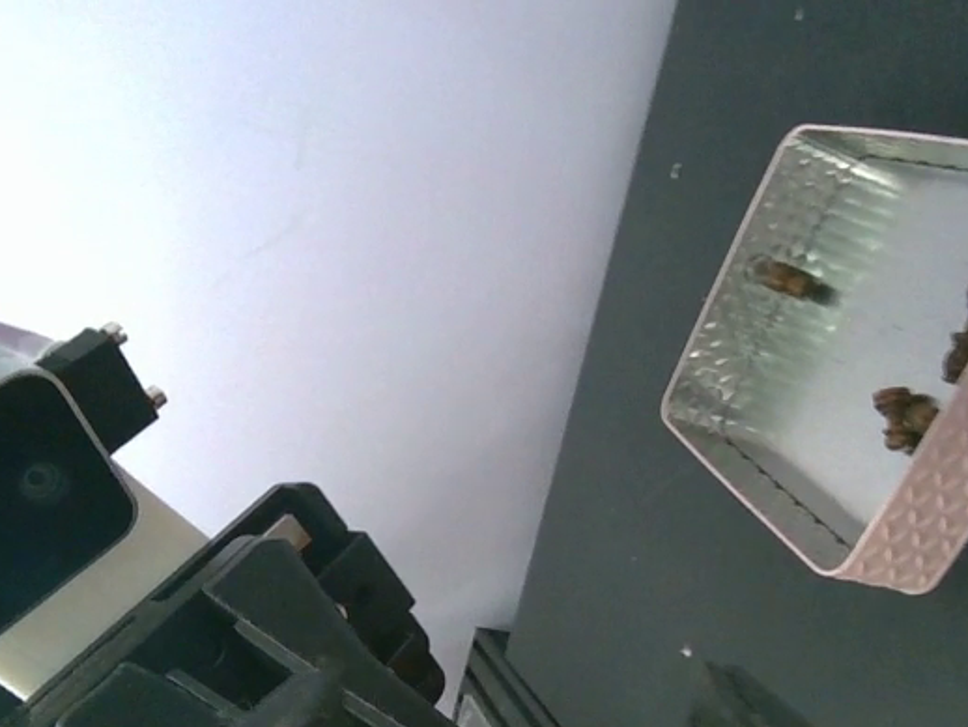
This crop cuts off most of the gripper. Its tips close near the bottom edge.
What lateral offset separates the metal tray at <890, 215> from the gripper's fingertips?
Should be 18.7 cm to the right.
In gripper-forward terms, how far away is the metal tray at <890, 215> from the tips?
30.9 cm ahead.
